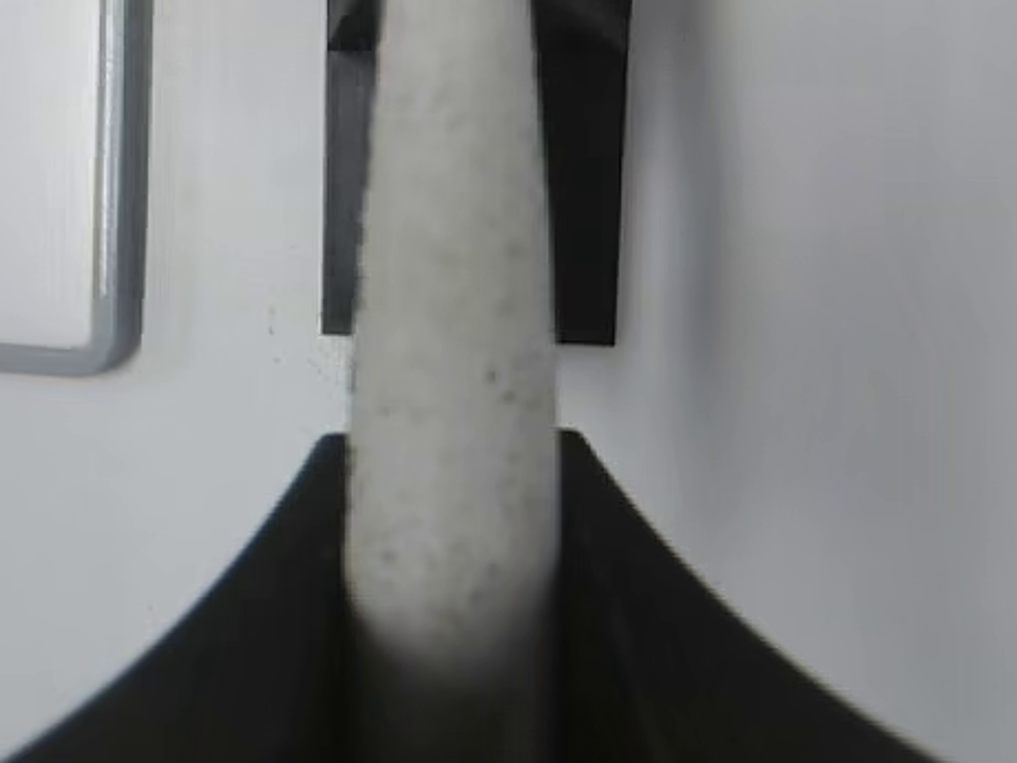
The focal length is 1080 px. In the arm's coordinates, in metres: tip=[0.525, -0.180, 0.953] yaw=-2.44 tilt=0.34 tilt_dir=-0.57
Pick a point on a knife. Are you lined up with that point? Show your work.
Knife: pixel (449, 246)
Going straight down, the gripper lands at: (453, 520)
Error right in the image ≈ 0.002 m
Error up in the image ≈ 0.033 m
Image right, in the arm's axes = (cos(yaw), sin(yaw)) = (cos(-2.44), sin(-2.44)) = (-0.764, -0.645)
Image up, in the arm's axes = (-sin(yaw), cos(yaw)) = (0.645, -0.764)
Move = error right × image right + error up × image up = 0.002 × (-0.764, -0.645) + 0.033 × (0.645, -0.764) = (0.020, -0.027) m
Goal = tip + move = (0.525, -0.180) + (0.020, -0.027) = (0.545, -0.207) m
Length of the move = √(0.020² + (-0.027)²) = 0.034 m
Lined up (within 0.02 m)? 0.034 ≥ 0.02, so no
